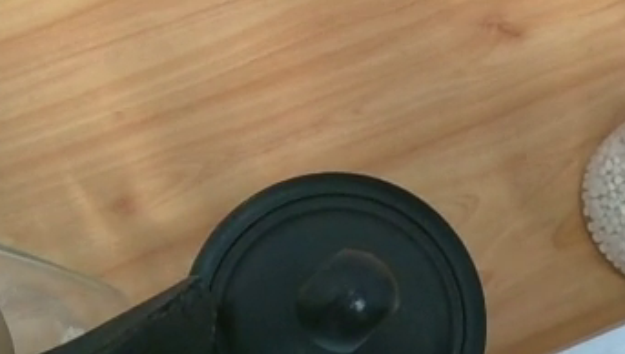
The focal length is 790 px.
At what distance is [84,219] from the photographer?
27.1cm

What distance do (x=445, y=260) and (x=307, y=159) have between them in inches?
4.94

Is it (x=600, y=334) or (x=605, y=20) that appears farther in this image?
(x=605, y=20)

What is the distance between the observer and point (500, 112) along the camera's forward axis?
284 millimetres

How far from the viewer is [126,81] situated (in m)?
0.284

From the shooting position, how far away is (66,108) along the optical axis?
11.06 inches

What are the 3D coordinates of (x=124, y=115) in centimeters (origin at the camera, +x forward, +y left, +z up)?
(28.1, 6.2, 2.0)

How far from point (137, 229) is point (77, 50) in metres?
0.066

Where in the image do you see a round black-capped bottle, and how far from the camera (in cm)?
[341,323], 11.9 cm

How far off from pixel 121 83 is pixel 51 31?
29 millimetres

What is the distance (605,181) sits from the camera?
10.21 inches

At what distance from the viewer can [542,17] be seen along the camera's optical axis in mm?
295

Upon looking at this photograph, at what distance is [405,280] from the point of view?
0.511ft

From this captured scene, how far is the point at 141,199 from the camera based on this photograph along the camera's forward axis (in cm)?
27.3

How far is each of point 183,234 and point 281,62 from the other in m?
0.069

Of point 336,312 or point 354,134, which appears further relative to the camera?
point 354,134

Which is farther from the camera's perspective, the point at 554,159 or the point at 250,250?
the point at 554,159

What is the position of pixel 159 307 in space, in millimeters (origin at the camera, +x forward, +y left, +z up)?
(137, 25, -22)
